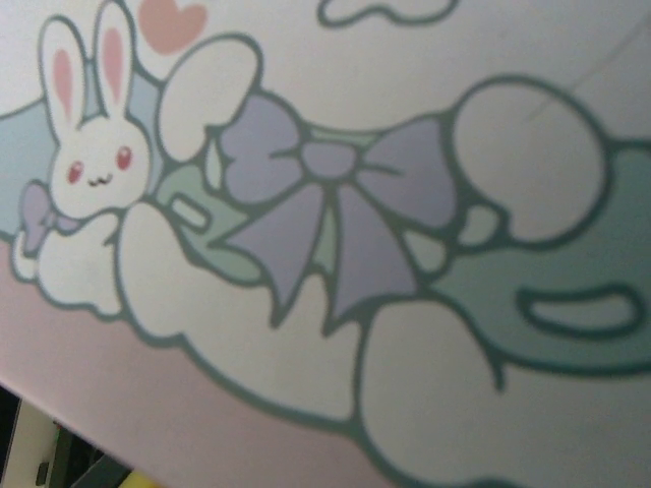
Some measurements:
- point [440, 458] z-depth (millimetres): 45
